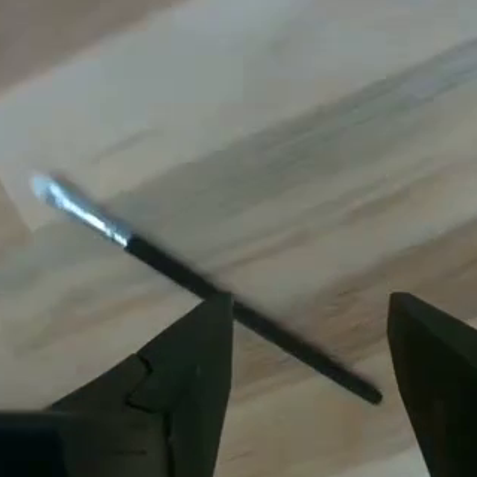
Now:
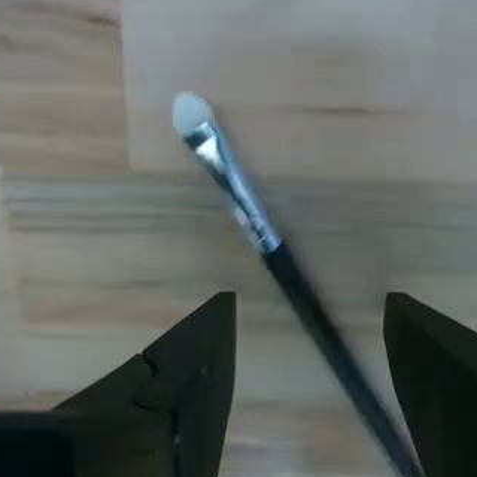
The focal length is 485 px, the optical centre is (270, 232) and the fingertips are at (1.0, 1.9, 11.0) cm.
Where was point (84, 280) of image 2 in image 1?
[44, 314]
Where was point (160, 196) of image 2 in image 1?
[56, 243]
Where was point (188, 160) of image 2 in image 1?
[60, 215]
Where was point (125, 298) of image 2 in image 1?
[77, 313]
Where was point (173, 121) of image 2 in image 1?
[36, 195]
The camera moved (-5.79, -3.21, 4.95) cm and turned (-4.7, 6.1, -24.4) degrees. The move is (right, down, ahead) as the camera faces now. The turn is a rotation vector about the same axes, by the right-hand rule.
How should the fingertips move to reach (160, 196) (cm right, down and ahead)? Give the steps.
Match in image 1: (56, 243)
Lens distortion: small
Corrected for the turn = (56, 243) rotated by (4.7, -6.1, 24.4) degrees = (15, 97)
Parallax in x = 15 - 160 = -145 px
Pixels from centre = 15 - 270 = -255 px
Depth = (focal length · move right - pixels from centre · move ahead) / parallax = (485 · (-5.79) - (-255) · 4.95) / (-145) = (-2808.15 - (-1262.25)) / (-145) = -1545.9 / (-145) = 10.7 cm
Right of the camera = (x - centre x) · depth / focal length = (160 - 270) · 10.7 / 485 = -2.4 cm
Down from the camera = (y - centre y) · depth / focal length = (196 - 232) · 10.7 / 485 = -0.8 cm
Offset = (right, down, depth) - fingertips = (-2.4, -0.8, 10.7) - (1.0, 1.9, 11.0) = (-3.4, -2.7, -0.3) cm
Is that point where the fingertips would close? no
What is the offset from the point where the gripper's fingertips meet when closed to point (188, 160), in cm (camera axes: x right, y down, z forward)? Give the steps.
Match in image 1: (60, 215)
Lens distortion: small
Corrected for the turn = (60, 215) rotated by (4.7, -6.1, 24.4) degrees = (30, 72)
Parallax in x = 30 - 188 = -158 px
Pixels from centre = 30 - 270 = -240 px
Depth = (focal length · move right - pixels from centre · move ahead) / parallax = (485 · (-5.79) - (-240) · 4.95) / (-158) = (-2808.15 - (-1188)) / (-158) = -1620.15 / (-158) = 10.3 cm
Right of the camera = (x - centre x) · depth / focal length = (188 - 270) · 10.3 / 485 = -1.7 cm
Down from the camera = (y - centre y) · depth / focal length = (160 - 232) · 10.3 / 485 = -1.5 cm
Offset = (right, down, depth) - fingertips = (-1.7, -1.5, 10.3) - (1.0, 1.9, 11.0) = (-2.7, -3.4, -0.7) cm
Is that point where the fingertips would close? no
